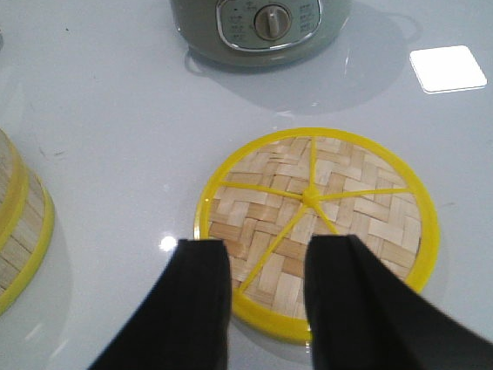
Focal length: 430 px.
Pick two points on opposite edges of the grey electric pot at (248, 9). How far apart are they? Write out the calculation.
Actual size ≈ 22.3 cm
Opposite edges: (172, 9), (349, 9)
Size in pixels = 349 − 172 = 177 px
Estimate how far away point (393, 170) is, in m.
0.419
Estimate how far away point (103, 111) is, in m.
0.540
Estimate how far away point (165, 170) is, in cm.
47.2
